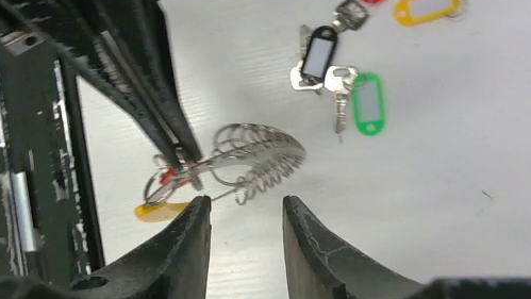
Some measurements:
If you push the yellow tag at (x=424, y=6) toward the centre of the photo, on which side of it are you, left or right? Return JSON. Answer: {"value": "right"}
Cropping slivers off the image's upper edge, which object is lost sooner, the silver key at (x=350, y=14) or the green tag at (x=366, y=94)? Return JSON. Answer: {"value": "the silver key"}
